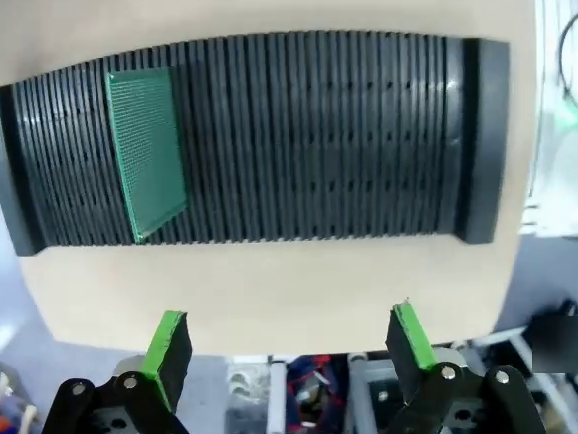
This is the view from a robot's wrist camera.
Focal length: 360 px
Let me know the depth of the rack @ (300, 138).
around 285 mm
closer to camera: the PCB @ (148, 153) or pixel (271, 190)?
the PCB @ (148, 153)
How far does pixel (286, 22) lie from the point of view of this shot?
around 268 mm
Give me the range from the camera to pixel (380, 81).
around 263 mm
What is the depth value of pixel (375, 139)?
around 282 mm
Guess how far pixel (503, 85) is from the lens.
around 237 mm
Estimate the camera's range to pixel (333, 27).
around 269 mm
